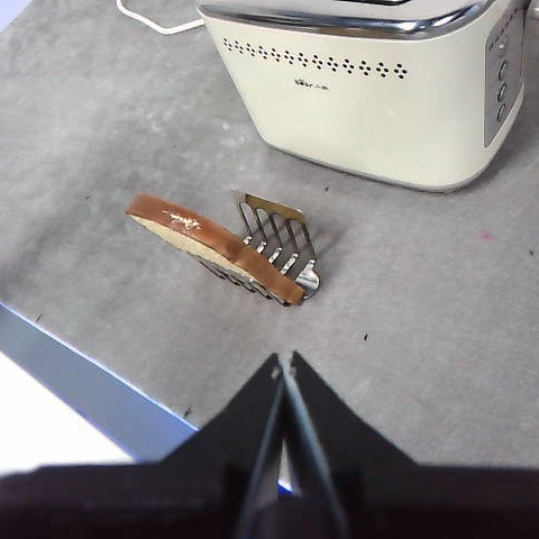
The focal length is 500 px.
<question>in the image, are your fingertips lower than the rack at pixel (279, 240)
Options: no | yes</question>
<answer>yes</answer>
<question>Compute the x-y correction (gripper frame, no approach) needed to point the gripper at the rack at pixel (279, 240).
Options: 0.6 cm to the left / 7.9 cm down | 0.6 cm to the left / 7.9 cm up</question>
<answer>0.6 cm to the left / 7.9 cm down</answer>
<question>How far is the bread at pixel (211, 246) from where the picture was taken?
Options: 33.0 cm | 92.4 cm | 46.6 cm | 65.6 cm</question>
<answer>33.0 cm</answer>
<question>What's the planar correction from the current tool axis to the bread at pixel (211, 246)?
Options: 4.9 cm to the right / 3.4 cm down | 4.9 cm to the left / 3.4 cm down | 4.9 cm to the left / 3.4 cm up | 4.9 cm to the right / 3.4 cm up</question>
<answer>4.9 cm to the left / 3.4 cm down</answer>
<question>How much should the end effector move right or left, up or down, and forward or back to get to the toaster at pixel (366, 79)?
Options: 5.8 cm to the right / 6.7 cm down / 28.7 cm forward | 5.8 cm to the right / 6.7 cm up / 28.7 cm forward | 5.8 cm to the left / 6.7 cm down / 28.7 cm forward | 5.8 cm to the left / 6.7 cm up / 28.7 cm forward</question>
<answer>5.8 cm to the right / 6.7 cm up / 28.7 cm forward</answer>
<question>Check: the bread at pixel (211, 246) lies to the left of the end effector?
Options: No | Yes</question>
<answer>Yes</answer>
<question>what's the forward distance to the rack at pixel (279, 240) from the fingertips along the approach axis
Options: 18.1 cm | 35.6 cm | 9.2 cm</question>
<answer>35.6 cm</answer>
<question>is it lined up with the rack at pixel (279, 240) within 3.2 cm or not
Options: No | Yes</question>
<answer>No</answer>
